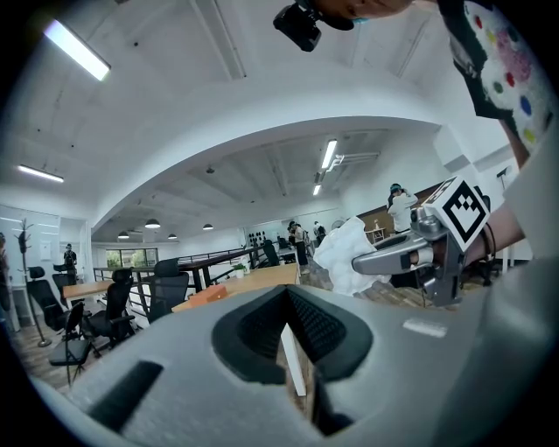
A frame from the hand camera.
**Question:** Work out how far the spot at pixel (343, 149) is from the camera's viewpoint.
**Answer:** ~3.23m

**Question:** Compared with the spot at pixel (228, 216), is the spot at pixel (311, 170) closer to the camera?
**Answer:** yes

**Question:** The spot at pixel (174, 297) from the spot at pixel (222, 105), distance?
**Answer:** ~2.22m

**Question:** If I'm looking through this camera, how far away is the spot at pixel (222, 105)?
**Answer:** ~1.27m

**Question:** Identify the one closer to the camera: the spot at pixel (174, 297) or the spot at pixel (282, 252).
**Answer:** the spot at pixel (174, 297)

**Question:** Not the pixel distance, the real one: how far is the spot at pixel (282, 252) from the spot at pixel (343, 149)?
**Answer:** ~3.42m

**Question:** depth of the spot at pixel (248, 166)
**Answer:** ~4.00m

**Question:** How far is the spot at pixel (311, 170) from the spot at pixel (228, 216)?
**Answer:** ~4.20m

